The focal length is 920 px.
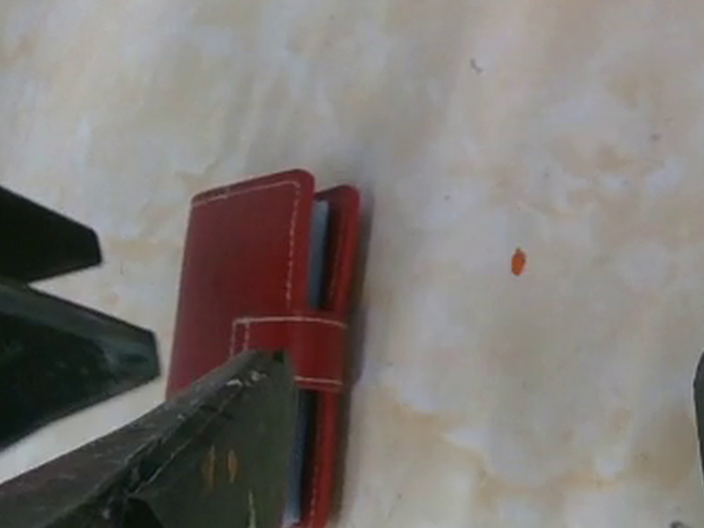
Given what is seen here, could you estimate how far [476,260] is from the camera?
25.3 centimetres

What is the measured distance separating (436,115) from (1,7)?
0.337 metres

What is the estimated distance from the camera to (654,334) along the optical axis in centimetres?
21.0

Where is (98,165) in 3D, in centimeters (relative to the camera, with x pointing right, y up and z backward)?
(-10.5, 4.2, -41.1)

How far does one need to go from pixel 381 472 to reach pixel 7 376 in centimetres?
9.9

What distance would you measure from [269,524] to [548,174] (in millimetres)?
138

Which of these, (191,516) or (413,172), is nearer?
(191,516)

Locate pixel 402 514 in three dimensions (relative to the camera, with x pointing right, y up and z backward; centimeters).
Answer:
(1.5, -6.8, -25.2)

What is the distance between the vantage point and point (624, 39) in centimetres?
23.4

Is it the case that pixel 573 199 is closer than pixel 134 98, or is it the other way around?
pixel 573 199

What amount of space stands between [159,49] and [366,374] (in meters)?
0.194

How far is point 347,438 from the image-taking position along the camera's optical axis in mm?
273

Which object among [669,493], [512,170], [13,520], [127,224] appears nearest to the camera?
[13,520]

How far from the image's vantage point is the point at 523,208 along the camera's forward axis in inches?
9.67

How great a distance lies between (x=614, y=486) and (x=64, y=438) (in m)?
0.243

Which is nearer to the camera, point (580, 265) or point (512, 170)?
point (580, 265)

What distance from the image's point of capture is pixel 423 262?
0.877 ft

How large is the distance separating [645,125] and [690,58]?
0.066 feet

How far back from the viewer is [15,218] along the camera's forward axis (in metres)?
0.283

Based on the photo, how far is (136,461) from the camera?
0.101 meters

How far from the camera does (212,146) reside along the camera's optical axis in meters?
0.355

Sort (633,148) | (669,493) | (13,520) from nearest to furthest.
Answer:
(13,520) → (669,493) → (633,148)

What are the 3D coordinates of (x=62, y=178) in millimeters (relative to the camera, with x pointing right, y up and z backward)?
(-125, 38, -430)
